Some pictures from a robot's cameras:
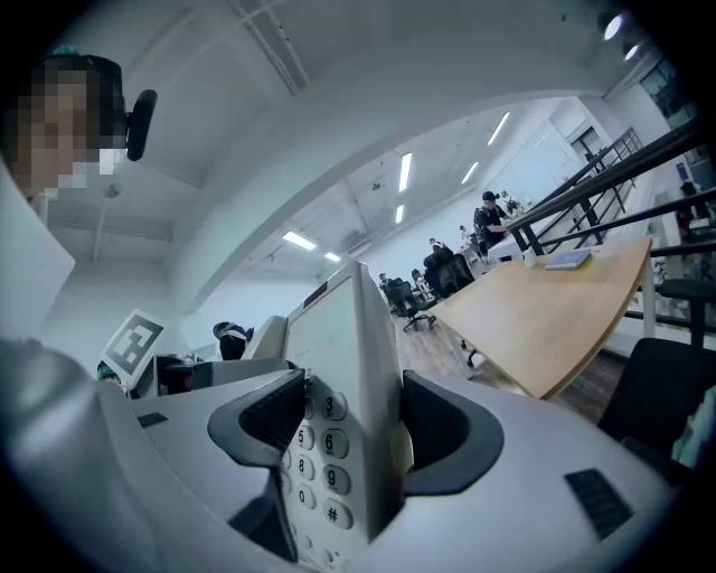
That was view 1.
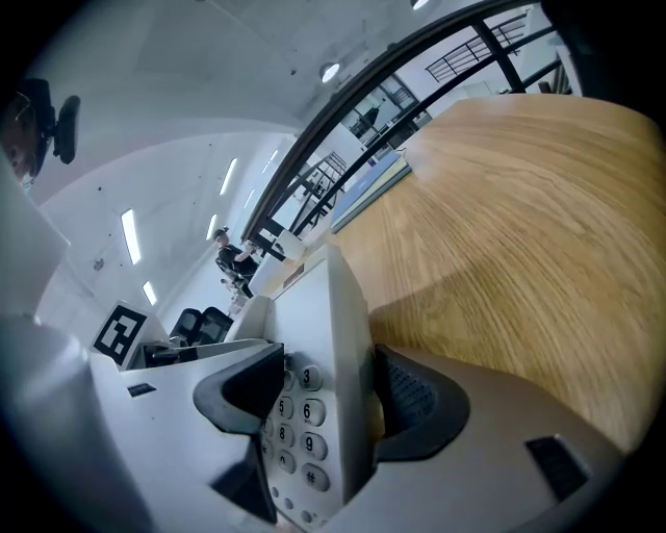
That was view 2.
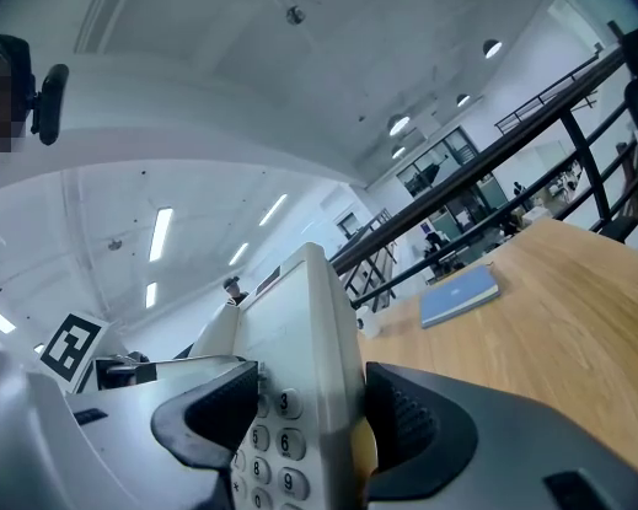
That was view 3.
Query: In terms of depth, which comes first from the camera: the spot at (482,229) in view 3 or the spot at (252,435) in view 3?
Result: the spot at (252,435) in view 3
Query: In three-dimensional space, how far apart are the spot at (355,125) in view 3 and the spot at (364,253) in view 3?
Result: 4.31 meters
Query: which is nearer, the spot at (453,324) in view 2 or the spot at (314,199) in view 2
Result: the spot at (453,324) in view 2
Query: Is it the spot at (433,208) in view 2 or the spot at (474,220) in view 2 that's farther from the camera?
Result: the spot at (433,208) in view 2
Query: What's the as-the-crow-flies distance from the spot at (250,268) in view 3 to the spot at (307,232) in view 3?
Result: 2.25 meters
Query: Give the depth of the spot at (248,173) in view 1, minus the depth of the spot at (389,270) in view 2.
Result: 1.26 meters
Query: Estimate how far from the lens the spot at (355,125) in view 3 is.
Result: 3.86 meters
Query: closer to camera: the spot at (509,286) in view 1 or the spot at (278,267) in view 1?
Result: the spot at (509,286) in view 1
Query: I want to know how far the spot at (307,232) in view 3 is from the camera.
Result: 5.48 meters
